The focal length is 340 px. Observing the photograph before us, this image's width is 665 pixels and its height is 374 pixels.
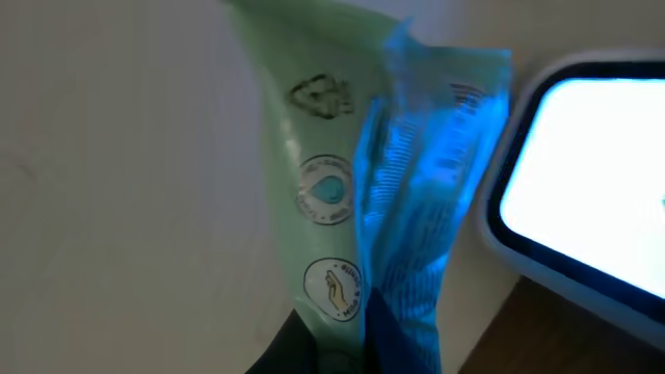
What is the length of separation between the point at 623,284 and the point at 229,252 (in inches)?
7.32

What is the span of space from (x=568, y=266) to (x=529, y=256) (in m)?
0.014

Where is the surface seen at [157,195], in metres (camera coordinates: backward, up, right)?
(-0.188, -0.004, -0.099)

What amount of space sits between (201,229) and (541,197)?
17.4cm

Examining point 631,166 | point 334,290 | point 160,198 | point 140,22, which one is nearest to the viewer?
point 334,290

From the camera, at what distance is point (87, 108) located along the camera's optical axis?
0.166m

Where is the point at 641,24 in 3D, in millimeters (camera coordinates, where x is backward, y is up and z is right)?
(-174, 85, 159)

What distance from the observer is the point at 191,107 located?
0.559ft

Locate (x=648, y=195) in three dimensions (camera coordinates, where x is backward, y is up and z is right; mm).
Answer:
(-102, -2, 96)

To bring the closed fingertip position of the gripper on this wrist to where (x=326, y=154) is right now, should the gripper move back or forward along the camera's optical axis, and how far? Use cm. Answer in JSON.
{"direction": "back", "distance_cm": 2.0}

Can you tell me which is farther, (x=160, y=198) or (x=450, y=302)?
(x=450, y=302)

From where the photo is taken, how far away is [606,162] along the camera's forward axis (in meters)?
0.113

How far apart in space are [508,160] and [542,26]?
8.1 centimetres

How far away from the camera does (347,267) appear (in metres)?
0.072

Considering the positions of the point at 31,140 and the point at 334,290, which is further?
the point at 31,140

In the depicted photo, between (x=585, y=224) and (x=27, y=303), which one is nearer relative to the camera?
(x=585, y=224)

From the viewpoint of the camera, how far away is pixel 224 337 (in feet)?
0.769

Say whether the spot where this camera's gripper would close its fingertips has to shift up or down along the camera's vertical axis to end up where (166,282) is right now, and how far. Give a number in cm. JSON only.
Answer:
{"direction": "down", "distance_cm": 2.6}

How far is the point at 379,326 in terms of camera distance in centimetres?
7.0

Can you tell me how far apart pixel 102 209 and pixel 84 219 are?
0.042ft

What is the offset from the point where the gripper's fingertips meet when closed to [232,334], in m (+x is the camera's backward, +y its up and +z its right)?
(-0.139, -0.068, -0.071)

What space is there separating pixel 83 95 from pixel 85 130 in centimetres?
1.8

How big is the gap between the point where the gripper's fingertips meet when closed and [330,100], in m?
0.057

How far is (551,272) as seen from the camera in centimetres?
12.0

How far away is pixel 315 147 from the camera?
0.246ft

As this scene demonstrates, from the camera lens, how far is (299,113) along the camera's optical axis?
0.249 feet

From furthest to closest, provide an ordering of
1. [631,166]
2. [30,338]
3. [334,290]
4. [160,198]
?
[30,338], [160,198], [631,166], [334,290]
